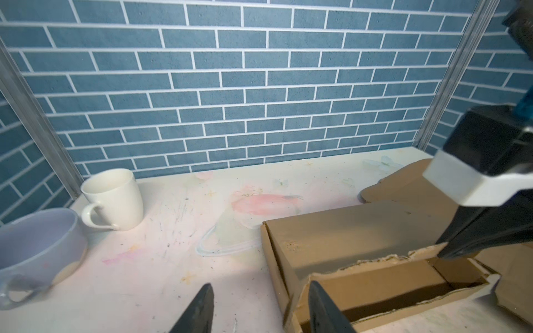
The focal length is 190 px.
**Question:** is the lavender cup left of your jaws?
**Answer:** yes

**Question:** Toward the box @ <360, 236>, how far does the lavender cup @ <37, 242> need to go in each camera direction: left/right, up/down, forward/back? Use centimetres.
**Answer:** right 53.2, up 2.1, back 4.8

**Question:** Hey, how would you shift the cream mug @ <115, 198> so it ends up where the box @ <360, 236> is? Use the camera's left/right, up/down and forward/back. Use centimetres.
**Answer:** right 41.0, down 4.7, back 6.6

